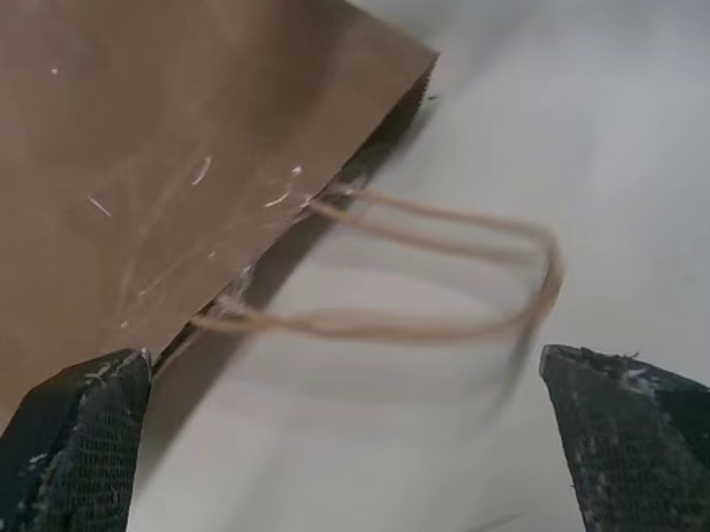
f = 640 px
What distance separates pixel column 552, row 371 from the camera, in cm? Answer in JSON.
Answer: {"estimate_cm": 10.4}
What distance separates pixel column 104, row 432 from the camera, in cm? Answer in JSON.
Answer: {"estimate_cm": 7.4}
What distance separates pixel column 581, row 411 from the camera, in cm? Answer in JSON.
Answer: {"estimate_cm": 9.2}
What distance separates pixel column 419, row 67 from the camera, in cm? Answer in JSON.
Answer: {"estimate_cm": 27.8}
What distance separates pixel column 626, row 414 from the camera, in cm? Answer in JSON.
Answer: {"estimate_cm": 8.0}
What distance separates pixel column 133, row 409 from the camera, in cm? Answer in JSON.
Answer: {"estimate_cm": 8.9}
